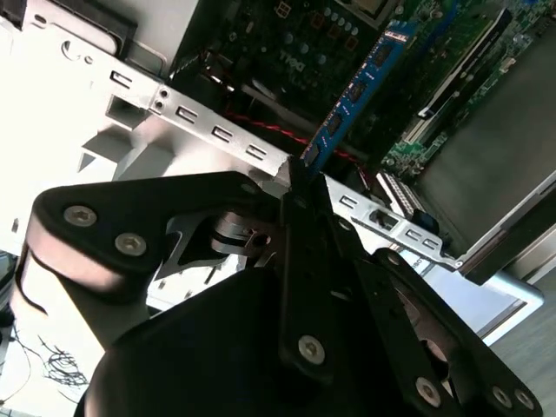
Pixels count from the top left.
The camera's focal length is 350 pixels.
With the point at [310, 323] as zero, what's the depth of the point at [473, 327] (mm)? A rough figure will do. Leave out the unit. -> 421
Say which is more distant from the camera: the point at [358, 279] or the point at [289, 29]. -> point at [289, 29]
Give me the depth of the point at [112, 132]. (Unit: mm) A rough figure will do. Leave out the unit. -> 365
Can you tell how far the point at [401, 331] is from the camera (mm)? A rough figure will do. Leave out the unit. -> 82
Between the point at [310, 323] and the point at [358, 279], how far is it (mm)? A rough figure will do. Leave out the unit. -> 28
